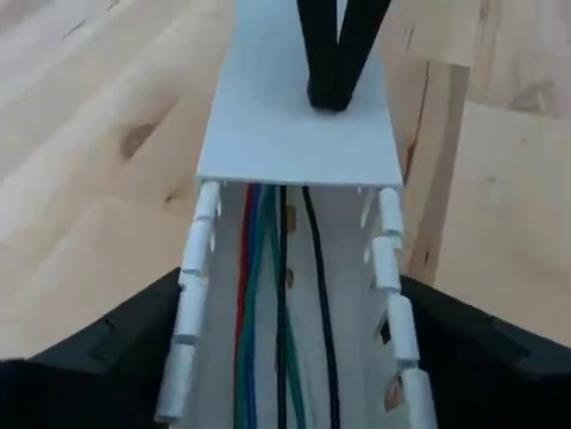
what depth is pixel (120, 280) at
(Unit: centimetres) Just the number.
12.8
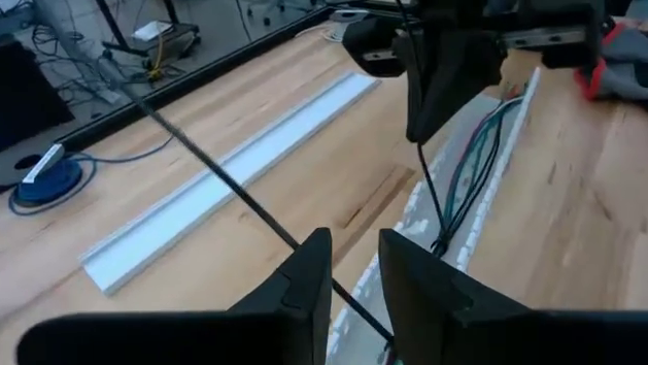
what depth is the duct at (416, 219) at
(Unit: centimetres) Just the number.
28.6
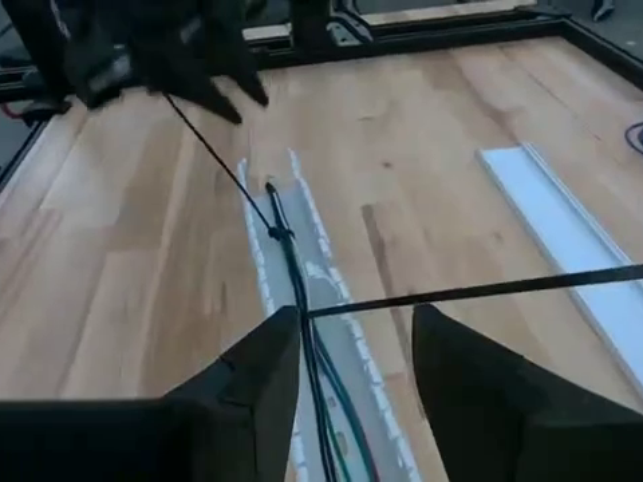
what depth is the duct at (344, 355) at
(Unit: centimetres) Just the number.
28.6
